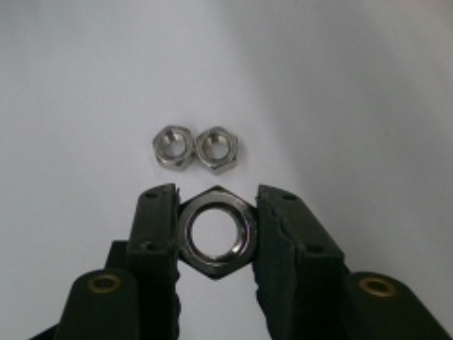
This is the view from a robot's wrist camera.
the nut seen at (x=216, y=144) measured width	20 mm.
the nut seen at (x=216, y=144) distance to camera	221 mm.
